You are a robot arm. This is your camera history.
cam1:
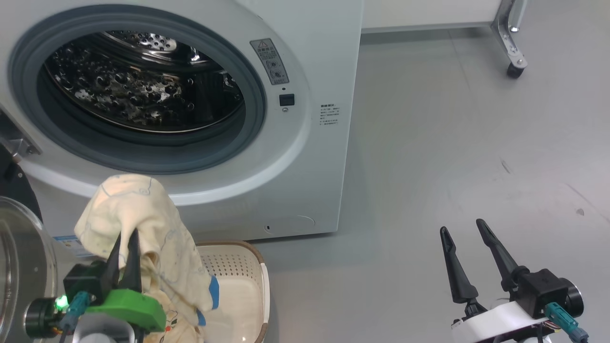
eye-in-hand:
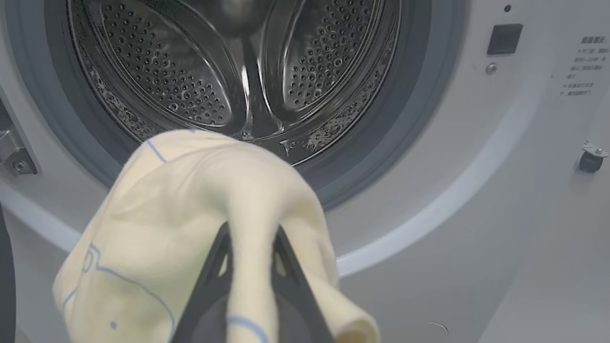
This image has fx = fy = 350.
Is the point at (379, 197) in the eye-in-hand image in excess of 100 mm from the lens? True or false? True.
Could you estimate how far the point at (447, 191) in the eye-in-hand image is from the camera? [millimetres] 310 mm.
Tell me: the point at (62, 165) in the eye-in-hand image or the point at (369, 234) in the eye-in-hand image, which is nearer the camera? The point at (62, 165) in the eye-in-hand image.
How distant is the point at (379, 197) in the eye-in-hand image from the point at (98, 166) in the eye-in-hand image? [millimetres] 239 mm.
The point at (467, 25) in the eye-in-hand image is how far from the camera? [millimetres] 237 mm.
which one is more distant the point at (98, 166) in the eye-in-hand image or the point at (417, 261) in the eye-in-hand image The point at (417, 261) in the eye-in-hand image.
